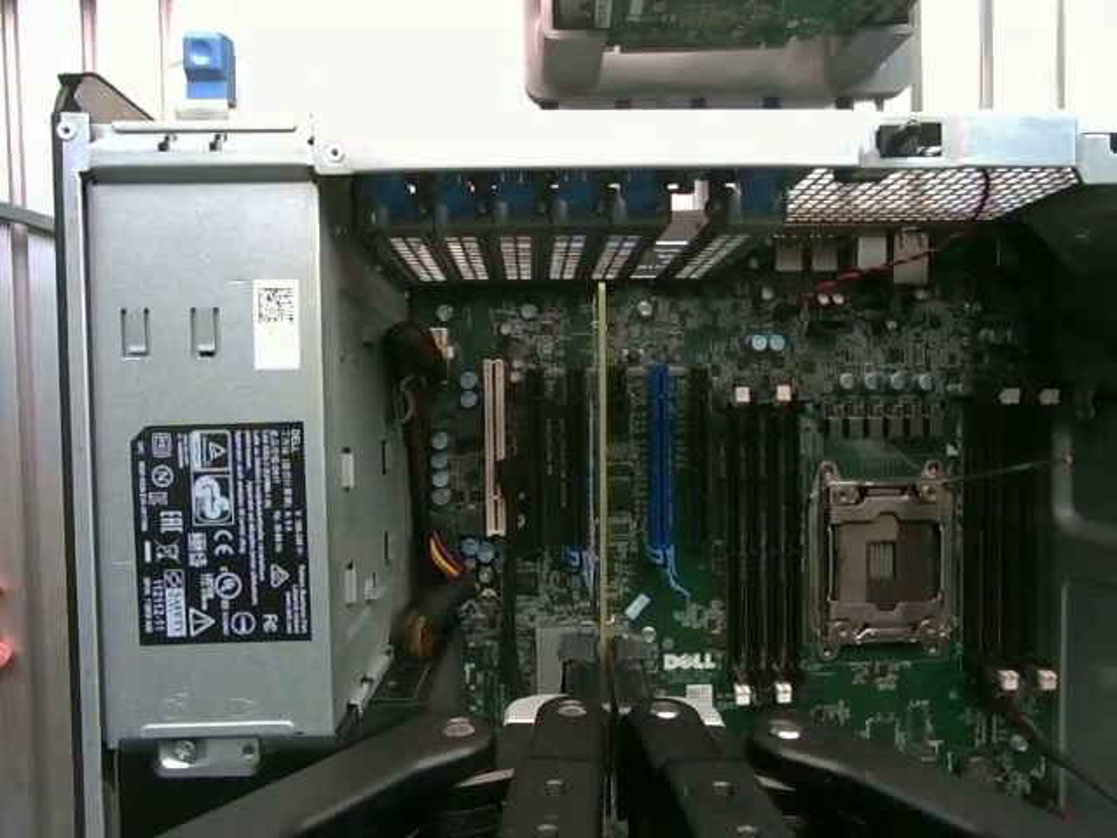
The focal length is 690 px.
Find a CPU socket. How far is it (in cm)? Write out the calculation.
Location: (882, 533)
Edge pixels: (880, 481), (882, 644)
Apparent span = sqrt((882 - 880)**2 + (644 - 481)**2) = 163 px
Real span ~ 8.4 cm
Distance = focal length * real span / apparent span = 690 * 8.4 / 163 = 35.6 cm
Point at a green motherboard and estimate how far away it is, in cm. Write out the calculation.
Location: (765, 397)
Edge pixels: (438, 531), (1035, 528)
Apparent span = sqrt((1035 - 438)**2 + (531 - 528)**2) = 597 px
Real span ~ 30.8 cm
Distance = focal length * real span / apparent span = 690 * 30.8 / 597 = 35.6 cm
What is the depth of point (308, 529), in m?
0.200
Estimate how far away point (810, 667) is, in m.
0.354
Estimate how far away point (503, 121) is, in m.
0.194
